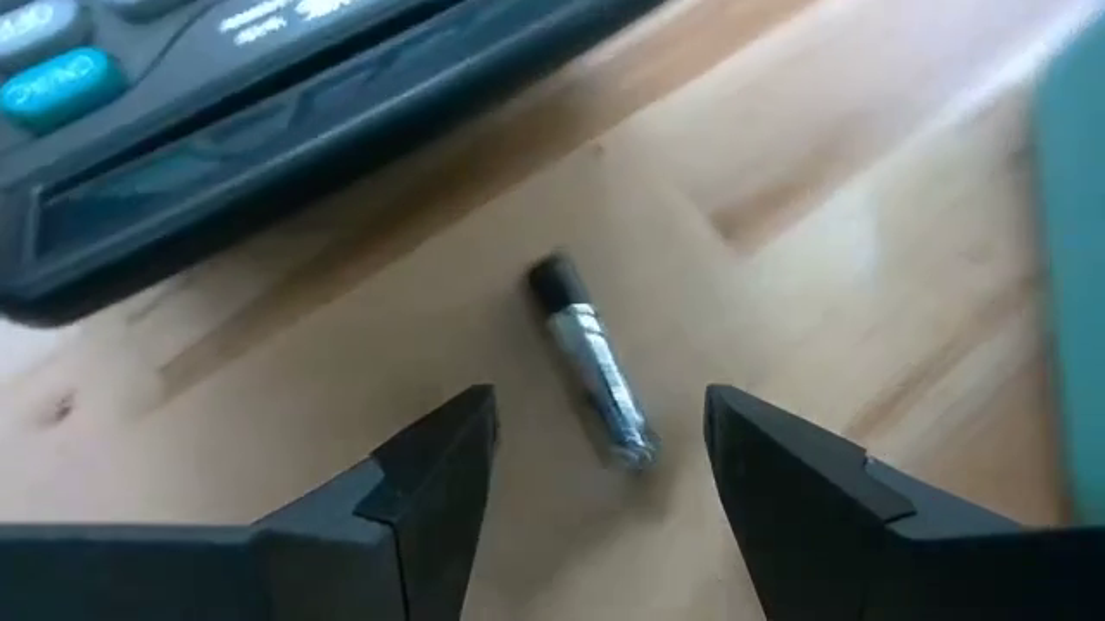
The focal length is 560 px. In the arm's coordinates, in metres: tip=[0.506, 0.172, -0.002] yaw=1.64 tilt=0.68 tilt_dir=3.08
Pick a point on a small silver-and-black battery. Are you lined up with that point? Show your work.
Small silver-and-black battery: at (591, 361)
Going straight down, the gripper lands at: (608, 413)
Offset right in the image ≈ -0.003 m
Offset up in the image ≈ 0.009 m
Image right, in the arm's axes = (cos(yaw), sin(yaw)) = (cos(1.64), sin(1.64)) = (-0.069, 0.998)
Image up, in the arm's axes = (-sin(yaw), cos(yaw)) = (-0.998, -0.069)
Move = offset right × image right + offset up × image up = -0.003 × (-0.069, 0.998) + 0.009 × (-0.998, -0.069) = (-0.009, -0.004) m
New position = tip + move = (0.506, 0.172) + (-0.009, -0.004) = (0.497, 0.168) m
Distance to move = √((-0.009)² + (-0.004)²) = 0.010 m
Lined up (within 0.02 m)? 0.010 < 0.02, so yes
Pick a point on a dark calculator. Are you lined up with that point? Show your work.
Dark calculator: at (259, 106)
Going straight down, the gripper lands at: (608, 413)
Offset right in the image ≈ -0.060 m
Offset up in the image ≈ 0.041 m
Image right, in the arm's axes = (cos(yaw), sin(yaw)) = (cos(1.64), sin(1.64)) = (-0.069, 0.998)
Image up, in the arm's axes = (-sin(yaw), cos(yaw)) = (-0.998, -0.069)
Move = offset right × image right + offset up × image up = -0.060 × (-0.069, 0.998) + 0.041 × (-0.998, -0.069) = (-0.037, -0.063) m
New position = tip + move = (0.506, 0.172) + (-0.037, -0.063) = (0.469, 0.109) m
Distance to move = √((-0.037)² + (-0.063)²) = 0.073 m
Lined up (within 0.02 m)? 0.073 ≥ 0.02, so no
